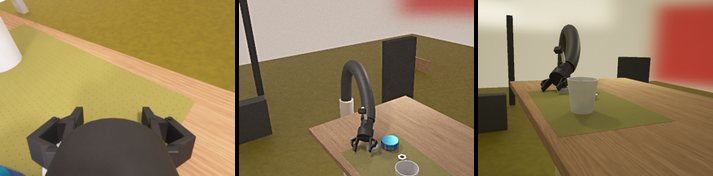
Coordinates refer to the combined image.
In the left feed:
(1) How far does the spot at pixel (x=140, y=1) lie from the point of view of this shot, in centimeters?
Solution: 234.9cm
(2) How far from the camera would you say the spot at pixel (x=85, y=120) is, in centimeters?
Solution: 18.1cm
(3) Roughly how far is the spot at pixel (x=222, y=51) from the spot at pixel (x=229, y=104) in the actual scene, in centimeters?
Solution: 144.6cm
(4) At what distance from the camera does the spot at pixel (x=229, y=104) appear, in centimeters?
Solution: 16.9cm
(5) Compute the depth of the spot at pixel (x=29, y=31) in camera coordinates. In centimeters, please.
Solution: 38.0cm
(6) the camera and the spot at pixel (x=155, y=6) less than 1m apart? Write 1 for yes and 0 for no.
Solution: 0
